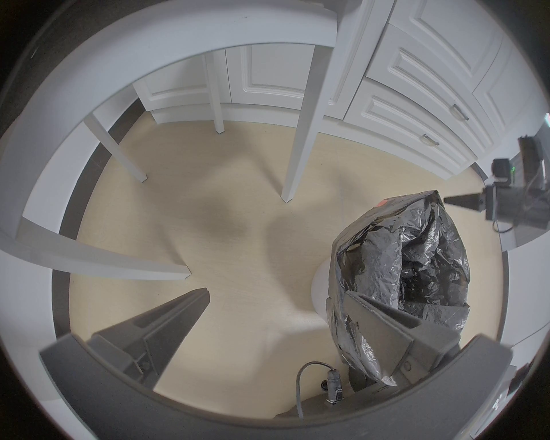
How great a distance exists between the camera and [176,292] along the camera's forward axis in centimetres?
30.7

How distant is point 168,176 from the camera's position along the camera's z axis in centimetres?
41.2

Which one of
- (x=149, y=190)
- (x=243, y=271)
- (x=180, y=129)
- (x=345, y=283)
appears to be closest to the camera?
(x=345, y=283)

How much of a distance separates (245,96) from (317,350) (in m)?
0.775

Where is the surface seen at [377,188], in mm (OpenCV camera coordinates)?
(369, -115, 461)

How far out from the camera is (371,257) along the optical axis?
12.8 centimetres

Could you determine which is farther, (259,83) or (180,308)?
(259,83)

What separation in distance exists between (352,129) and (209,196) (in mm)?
567

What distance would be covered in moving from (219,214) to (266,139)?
0.317m

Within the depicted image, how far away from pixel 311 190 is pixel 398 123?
0.442 meters

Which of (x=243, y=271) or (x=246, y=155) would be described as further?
(x=246, y=155)

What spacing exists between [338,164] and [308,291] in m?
0.419

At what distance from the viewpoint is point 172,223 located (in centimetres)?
36.3

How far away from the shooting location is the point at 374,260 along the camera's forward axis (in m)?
0.124

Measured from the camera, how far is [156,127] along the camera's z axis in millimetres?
492

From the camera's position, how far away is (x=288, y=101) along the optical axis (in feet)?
1.358

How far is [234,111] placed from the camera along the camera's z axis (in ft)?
1.540

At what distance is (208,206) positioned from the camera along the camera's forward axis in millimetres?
388

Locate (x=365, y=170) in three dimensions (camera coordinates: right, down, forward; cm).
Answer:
(33.6, -18.6, 48.4)

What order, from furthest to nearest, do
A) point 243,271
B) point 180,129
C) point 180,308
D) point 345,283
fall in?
1. point 180,129
2. point 243,271
3. point 345,283
4. point 180,308

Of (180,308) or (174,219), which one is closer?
(180,308)

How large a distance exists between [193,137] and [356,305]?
64.7cm

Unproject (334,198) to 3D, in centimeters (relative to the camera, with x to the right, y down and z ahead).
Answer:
(18.0, -6.6, 42.9)
